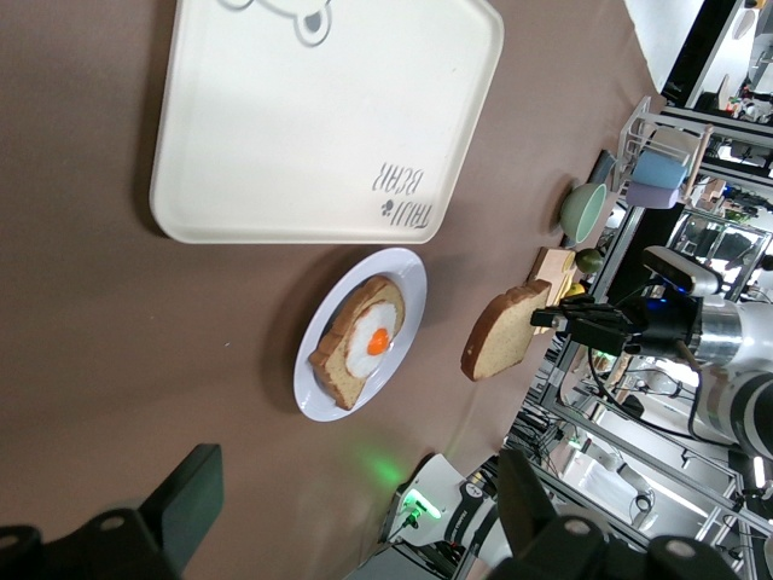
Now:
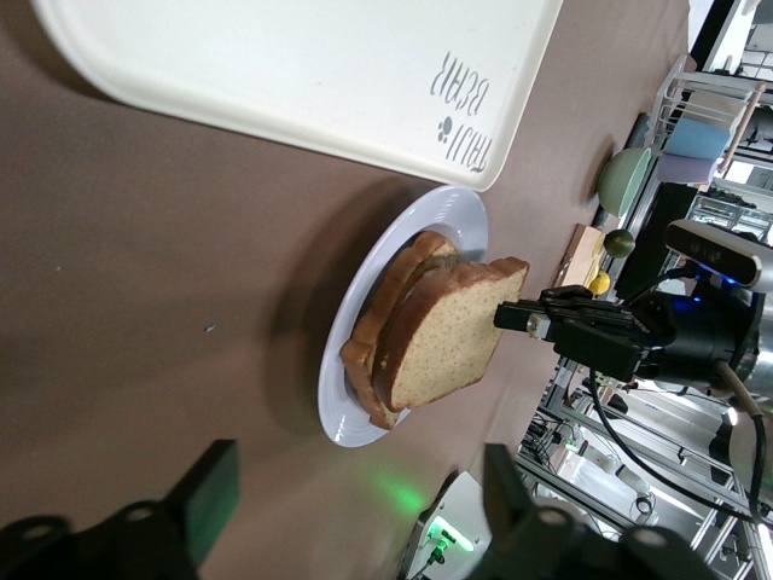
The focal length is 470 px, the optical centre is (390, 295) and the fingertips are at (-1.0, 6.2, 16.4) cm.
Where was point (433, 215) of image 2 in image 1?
[377, 267]
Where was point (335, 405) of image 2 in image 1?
[307, 392]
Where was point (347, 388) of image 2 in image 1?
[316, 381]
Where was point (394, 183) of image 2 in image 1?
[348, 247]
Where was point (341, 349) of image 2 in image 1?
[309, 357]
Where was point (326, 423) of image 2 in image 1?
[301, 404]
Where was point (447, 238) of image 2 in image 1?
[390, 280]
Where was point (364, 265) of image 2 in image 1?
[323, 303]
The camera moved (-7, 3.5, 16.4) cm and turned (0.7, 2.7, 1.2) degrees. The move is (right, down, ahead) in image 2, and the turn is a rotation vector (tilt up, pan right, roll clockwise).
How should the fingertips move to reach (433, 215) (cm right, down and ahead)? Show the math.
Match in image 1: (377, 267)
Lens distortion: small
With the camera's turn undone = (377, 267) rotated by (-0.7, -2.7, -1.2) degrees = (354, 273)
Shift in x = 354 - 433 = -79 px
Pixels from centre = 354 - 390 = -36 px
Depth = (focal length × move right - pixels from centre × move ahead) / shift = (470 × (-7) - (-36) × 16.4) / (-79) = (-3290 - (-590.4)) / (-79) = -2699.6 / (-79) = 34.2 cm
Right of the camera = (x - centre x) × depth / focal length = (433 - 390) × 34.2 / 470 = 3.1 cm
Down from the camera = (y - centre y) × depth / focal length = (215 - 295) × 34.2 / 470 = -5.8 cm
Offset = (right, down, depth) - fingertips = (3.1, -5.8, 34.2) - (-1.0, 6.2, 16.4) = (4.1, -12.0, 17.8) cm
Would the fingertips close on that exact spot? no
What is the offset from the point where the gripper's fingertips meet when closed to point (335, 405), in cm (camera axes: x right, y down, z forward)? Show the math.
Match in image 1: (307, 392)
Lens distortion: small
With the camera's turn undone = (307, 392) rotated by (-0.7, -2.7, -1.2) degrees = (286, 401)
Shift in x = 286 - 335 = -49 px
Pixels from centre = 286 - 390 = -104 px
Depth = (focal length × move right - pixels from centre × move ahead) / shift = (470 × (-7) - (-104) × 16.4) / (-49) = (-3290 - (-1705.6)) / (-49) = -1584.4 / (-49) = 32.3 cm
Right of the camera = (x - centre x) × depth / focal length = (335 - 390) × 32.3 / 470 = -3.8 cm
Down from the camera = (y - centre y) × depth / focal length = (405 - 295) × 32.3 / 470 = 7.6 cm
Offset = (right, down, depth) - fingertips = (-3.8, 7.6, 32.3) - (-1.0, 6.2, 16.4) = (-2.8, 1.4, 15.9) cm
Would the fingertips close on that exact spot? no
